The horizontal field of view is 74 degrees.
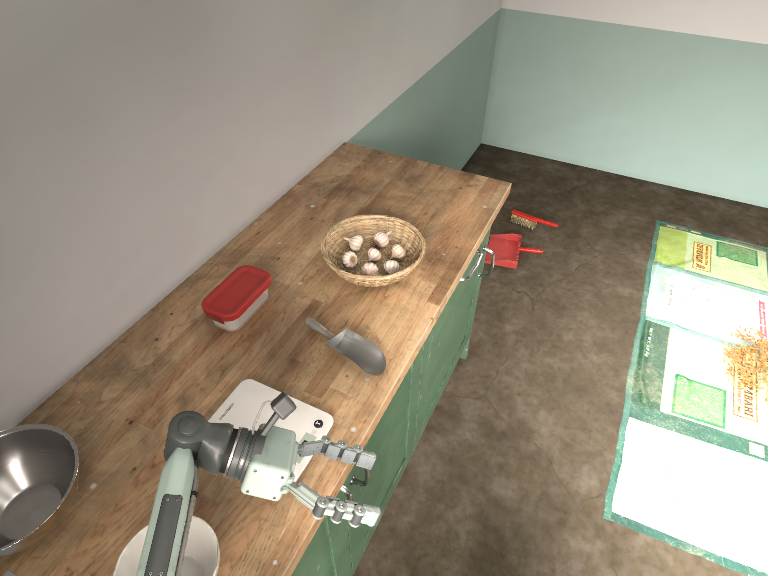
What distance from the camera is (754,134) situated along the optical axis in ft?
9.66

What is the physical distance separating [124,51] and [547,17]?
2809 mm

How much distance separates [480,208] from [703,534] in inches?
53.19

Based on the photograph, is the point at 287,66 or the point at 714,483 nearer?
the point at 287,66

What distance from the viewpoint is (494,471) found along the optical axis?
1890 millimetres

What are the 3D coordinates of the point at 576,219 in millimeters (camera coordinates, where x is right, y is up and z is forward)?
(1155, 411, 3054)

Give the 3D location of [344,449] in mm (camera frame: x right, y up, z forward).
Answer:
(-57, -231, 729)

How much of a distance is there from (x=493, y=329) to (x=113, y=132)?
182.8 cm

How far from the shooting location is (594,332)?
7.858 feet

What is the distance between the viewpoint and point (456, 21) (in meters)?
2.50

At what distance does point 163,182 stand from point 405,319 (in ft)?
2.07

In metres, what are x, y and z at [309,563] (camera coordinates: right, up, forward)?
(-0.158, -0.584, 1.078)

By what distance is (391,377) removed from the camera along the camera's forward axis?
1.08 metres

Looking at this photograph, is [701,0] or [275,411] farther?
[701,0]

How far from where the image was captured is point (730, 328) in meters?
2.42

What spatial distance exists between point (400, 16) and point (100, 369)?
5.325 feet

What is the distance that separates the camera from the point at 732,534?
1729mm

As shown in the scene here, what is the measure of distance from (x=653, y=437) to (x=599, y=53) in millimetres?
2257

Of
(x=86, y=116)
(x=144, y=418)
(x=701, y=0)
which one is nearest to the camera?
(x=86, y=116)

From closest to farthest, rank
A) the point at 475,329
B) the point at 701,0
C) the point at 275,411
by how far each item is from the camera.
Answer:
the point at 275,411, the point at 475,329, the point at 701,0

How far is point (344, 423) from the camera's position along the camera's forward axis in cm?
100.0

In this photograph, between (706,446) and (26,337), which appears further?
(706,446)

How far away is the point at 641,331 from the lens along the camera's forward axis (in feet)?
7.87
